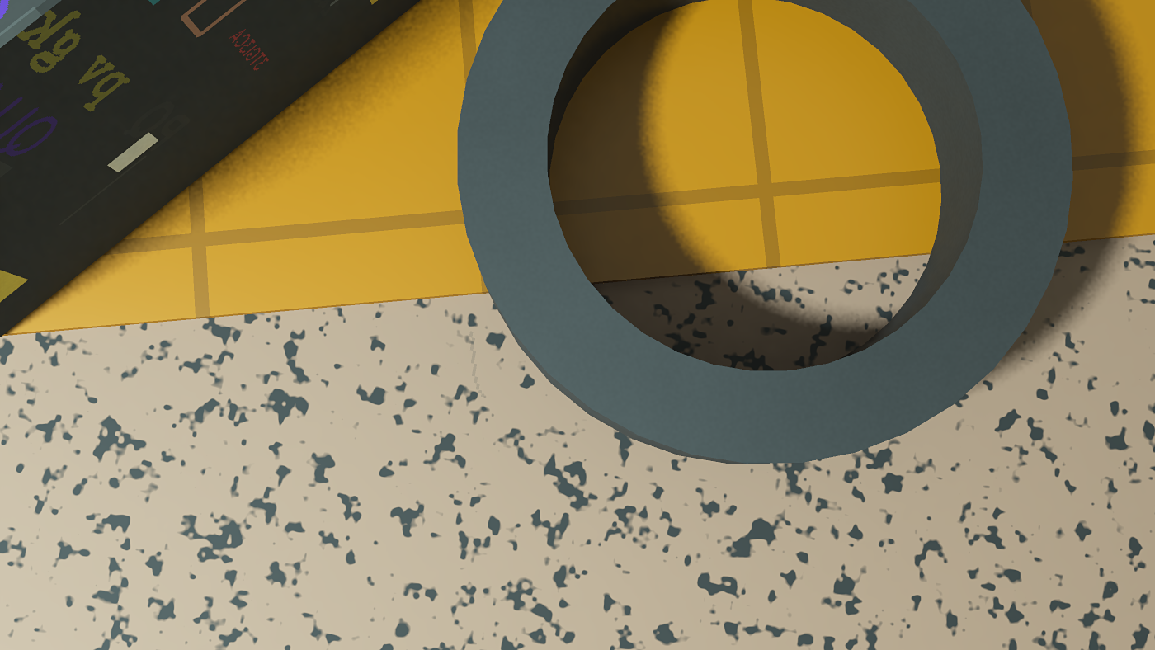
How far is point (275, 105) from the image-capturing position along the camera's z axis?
23.3 centimetres

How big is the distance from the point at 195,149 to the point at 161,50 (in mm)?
39

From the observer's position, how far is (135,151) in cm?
20.8

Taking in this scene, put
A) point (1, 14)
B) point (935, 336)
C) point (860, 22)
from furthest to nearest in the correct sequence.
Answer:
point (860, 22), point (935, 336), point (1, 14)

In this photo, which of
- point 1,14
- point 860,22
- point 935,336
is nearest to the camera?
point 1,14

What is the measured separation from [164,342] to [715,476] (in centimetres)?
10.9

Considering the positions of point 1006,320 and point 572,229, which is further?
point 572,229

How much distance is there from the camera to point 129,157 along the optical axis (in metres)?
0.21

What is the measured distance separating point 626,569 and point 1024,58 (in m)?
0.12

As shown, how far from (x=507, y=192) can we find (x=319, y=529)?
0.243 ft

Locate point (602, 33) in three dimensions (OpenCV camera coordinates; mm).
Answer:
(5, -54, 226)

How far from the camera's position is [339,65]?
0.785 ft

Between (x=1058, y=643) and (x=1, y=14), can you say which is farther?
(x=1058, y=643)

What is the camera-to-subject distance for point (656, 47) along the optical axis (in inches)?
9.44

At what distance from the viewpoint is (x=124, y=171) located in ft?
0.69

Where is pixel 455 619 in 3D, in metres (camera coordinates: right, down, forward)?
(-0.023, 0.055, 0.229)

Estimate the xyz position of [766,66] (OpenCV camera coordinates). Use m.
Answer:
(0.037, -0.051, 0.239)

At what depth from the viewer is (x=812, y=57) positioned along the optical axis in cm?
24.0

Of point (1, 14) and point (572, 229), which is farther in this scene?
point (572, 229)

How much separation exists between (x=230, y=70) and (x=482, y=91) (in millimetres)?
43

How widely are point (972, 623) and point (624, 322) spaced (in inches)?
3.51

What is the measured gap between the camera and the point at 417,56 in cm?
23.9

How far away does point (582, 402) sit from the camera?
0.21 metres
